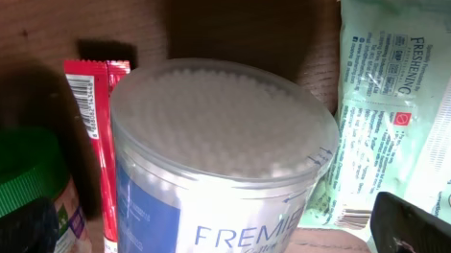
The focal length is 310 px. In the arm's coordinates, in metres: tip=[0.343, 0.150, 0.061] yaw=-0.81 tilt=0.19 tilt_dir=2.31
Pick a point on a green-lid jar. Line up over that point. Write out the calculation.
Green-lid jar: pixel (2, 171)
Where the gripper would land: (208, 223)
Gap right in the image: about -0.106 m
Gap up in the image: about -0.017 m (as if seen from straight overhead; perspective puts the point's pixel above the landing spot)
Image right, in the arm's axes = (cos(yaw), sin(yaw)) = (cos(-0.81), sin(-0.81)) = (0.689, -0.724)
Image up, in the arm's axes = (-sin(yaw), cos(yaw)) = (0.724, 0.689)
Move = gap right * image right + gap up * image up = -0.106 * (0.689, -0.724) + (-0.017) * (0.724, 0.689) = (-0.085, 0.065) m
Target = tip + move = (0.343, 0.150) + (-0.085, 0.065) = (0.258, 0.215) m
Distance to move = sqrt((-0.085)^2 + 0.065^2) = 0.107 m
Lined up to begin with (within 0.02 m)? 0.107 >= 0.02, so no
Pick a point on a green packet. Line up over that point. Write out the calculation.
Green packet: pixel (424, 39)
Where the gripper would land: (208, 223)
Gap right in the image: about 0.065 m
Gap up in the image: about 0.050 m
Image right, in the arm's axes = (cos(yaw), sin(yaw)) = (cos(-0.81), sin(-0.81)) = (0.689, -0.724)
Image up, in the arm's axes = (-sin(yaw), cos(yaw)) = (0.724, 0.689)
Move = gap right * image right + gap up * image up = 0.065 * (0.689, -0.724) + 0.050 * (0.724, 0.689) = (0.081, -0.013) m
Target = tip + move = (0.343, 0.150) + (0.081, -0.013) = (0.424, 0.137) m
Distance to move = sqrt(0.081^2 + (-0.013)^2) = 0.082 m
Lined up to begin with (within 0.02 m)? 0.082 >= 0.02, so no
